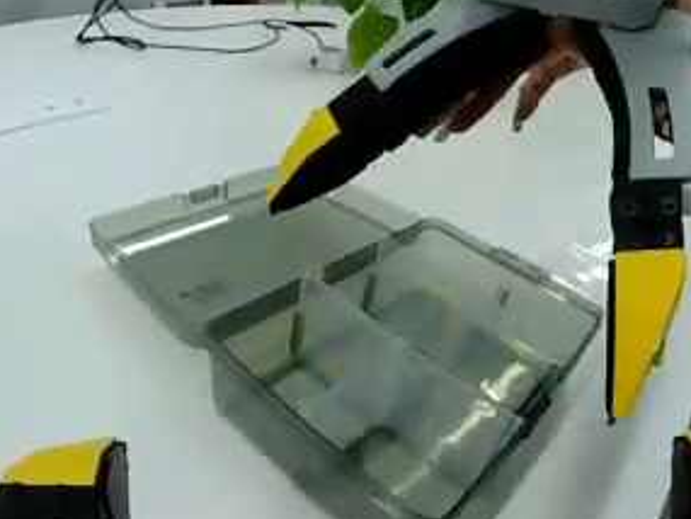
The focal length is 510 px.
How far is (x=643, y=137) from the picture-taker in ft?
0.422

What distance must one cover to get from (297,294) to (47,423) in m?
0.130

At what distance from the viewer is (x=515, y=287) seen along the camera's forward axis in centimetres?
26.7

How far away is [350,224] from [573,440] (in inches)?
7.12

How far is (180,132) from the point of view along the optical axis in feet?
1.490

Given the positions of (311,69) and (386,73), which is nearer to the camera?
(386,73)

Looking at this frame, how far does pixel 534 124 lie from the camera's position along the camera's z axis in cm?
67.5

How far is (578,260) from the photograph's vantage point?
14.66 inches

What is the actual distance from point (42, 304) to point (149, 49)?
1.907 feet

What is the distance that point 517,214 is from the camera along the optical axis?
1.395ft

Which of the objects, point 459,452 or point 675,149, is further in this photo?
point 459,452

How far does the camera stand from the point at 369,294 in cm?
27.5

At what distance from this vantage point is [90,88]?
1.713 ft

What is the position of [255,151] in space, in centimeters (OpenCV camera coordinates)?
(-8.0, -9.4, 44.2)

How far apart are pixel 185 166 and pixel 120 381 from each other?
8.93 inches

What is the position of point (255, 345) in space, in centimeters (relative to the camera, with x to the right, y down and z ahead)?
(-4.0, 3.8, 22.0)

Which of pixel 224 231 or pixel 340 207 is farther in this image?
pixel 340 207
